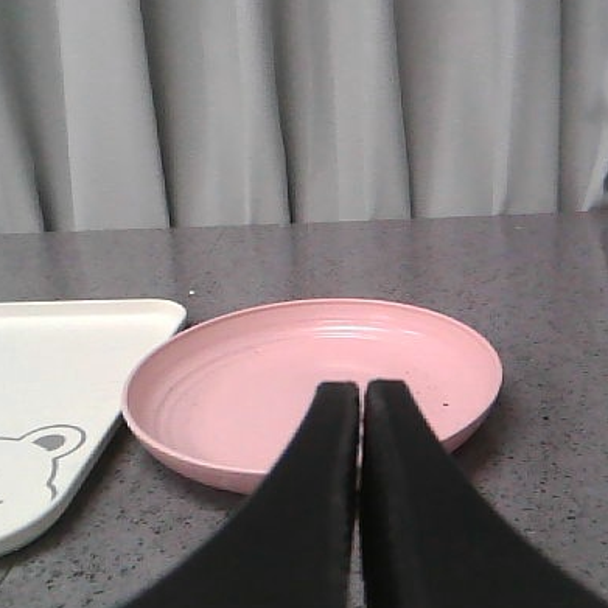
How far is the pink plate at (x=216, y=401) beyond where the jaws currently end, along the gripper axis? 26.6 cm
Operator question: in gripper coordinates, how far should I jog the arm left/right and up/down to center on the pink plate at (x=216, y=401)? 7.7 cm left / 16.1 cm down
